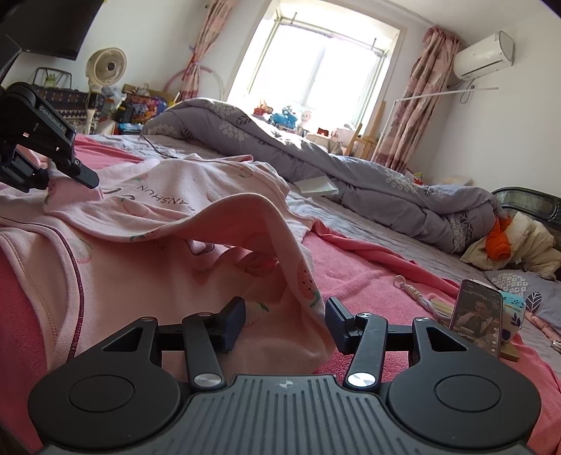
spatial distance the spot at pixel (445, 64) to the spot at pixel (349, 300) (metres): 2.80
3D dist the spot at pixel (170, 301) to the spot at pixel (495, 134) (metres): 2.16
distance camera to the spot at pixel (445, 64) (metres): 1.79
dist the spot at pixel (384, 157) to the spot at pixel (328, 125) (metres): 1.01
